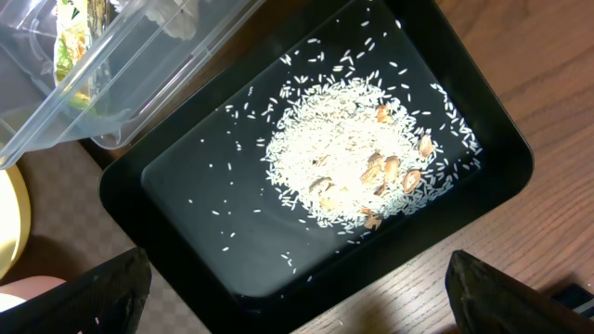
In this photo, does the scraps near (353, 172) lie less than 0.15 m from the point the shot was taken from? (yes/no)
No

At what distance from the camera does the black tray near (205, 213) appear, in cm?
26.1 cm from the camera.

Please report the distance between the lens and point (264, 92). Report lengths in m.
The depth is 0.239 m.

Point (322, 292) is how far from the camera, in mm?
246 mm or so.

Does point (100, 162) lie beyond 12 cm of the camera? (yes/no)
Yes

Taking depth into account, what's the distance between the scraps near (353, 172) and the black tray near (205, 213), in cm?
~13.1 cm

